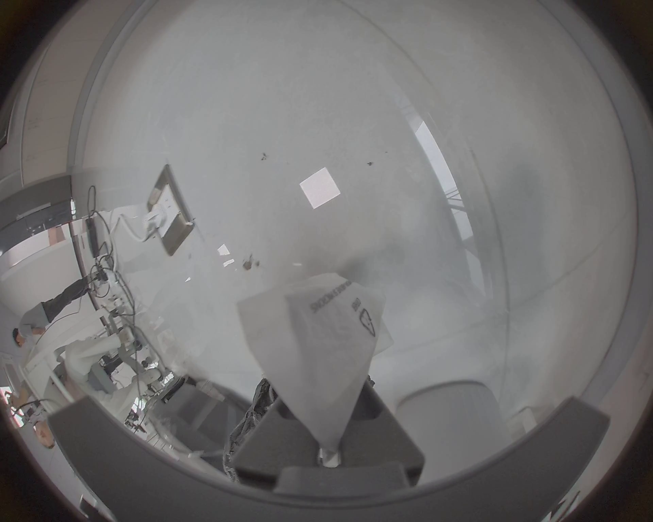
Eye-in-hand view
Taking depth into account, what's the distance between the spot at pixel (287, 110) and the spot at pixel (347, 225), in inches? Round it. 5 inches
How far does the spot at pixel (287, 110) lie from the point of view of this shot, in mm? 136 millimeters
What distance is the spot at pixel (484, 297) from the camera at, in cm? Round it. 15 centimeters
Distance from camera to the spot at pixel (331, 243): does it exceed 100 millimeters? Yep
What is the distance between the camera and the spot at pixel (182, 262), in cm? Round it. 24 centimeters
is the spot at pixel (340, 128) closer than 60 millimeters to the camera Nope
